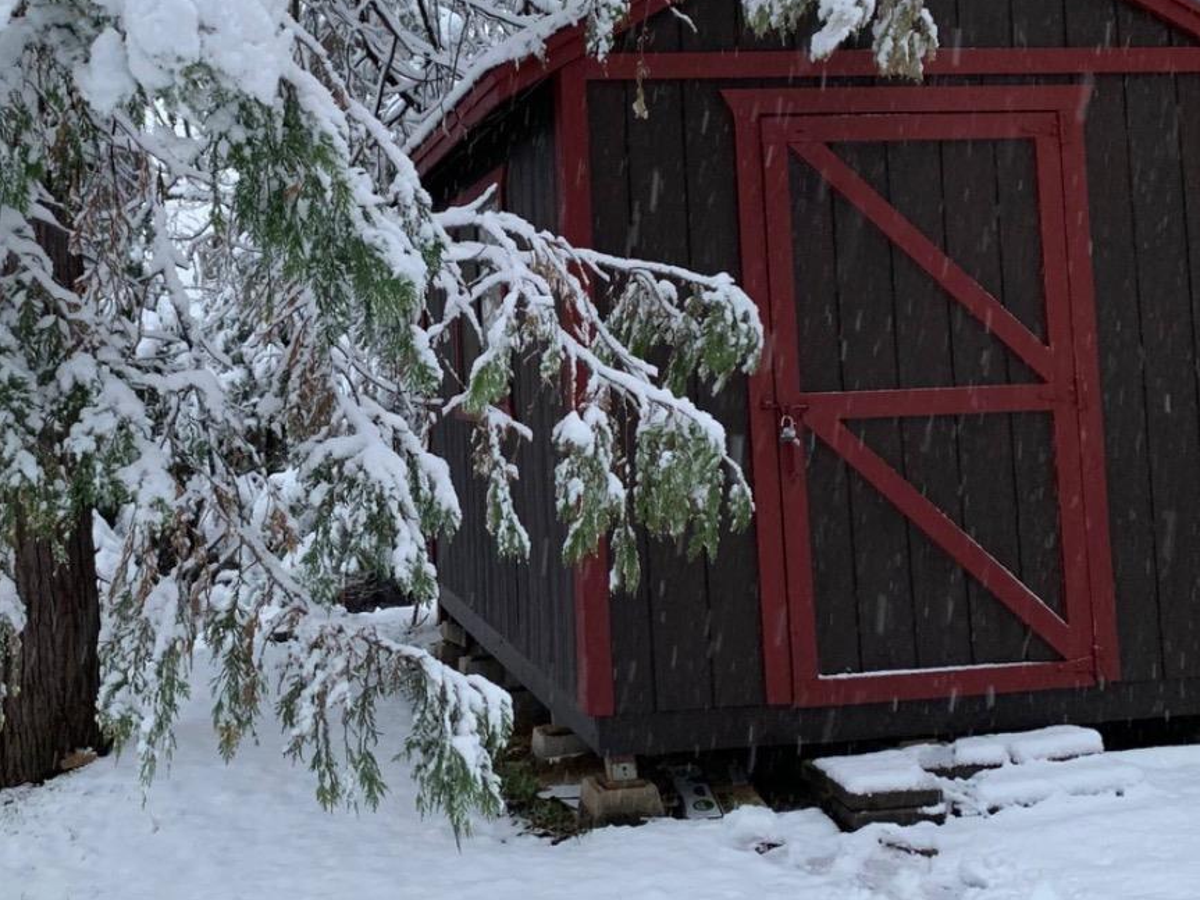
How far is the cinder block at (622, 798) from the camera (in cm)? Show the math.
Endpoints: (579, 802), (662, 798)
True size ≈ 29.7 cm
Size in pixels = √((662 − 579)² + (802 − 798)²) = 83 px
Focal length ≈ 1490 px
Depth = focal length × true size ÷ size in pixels = 1490 × 29.7 ÷ 83 = 533.2 cm
